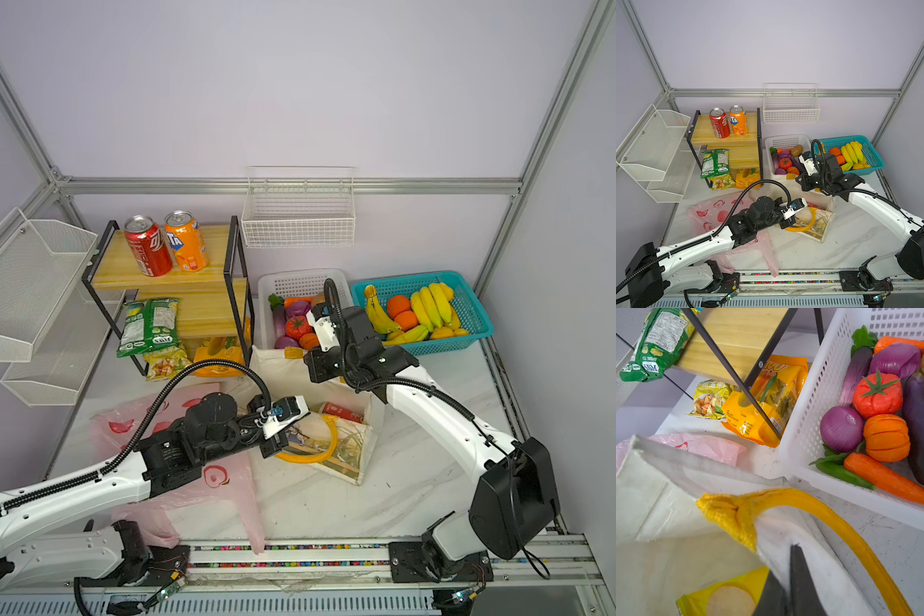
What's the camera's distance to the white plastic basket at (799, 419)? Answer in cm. 25.8
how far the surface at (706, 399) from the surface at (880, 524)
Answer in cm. 43.9
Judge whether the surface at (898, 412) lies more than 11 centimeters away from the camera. yes
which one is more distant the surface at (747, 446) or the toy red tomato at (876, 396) surface at (747, 446)
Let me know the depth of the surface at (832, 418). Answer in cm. 26.8
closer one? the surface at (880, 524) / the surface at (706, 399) surface at (880, 524)
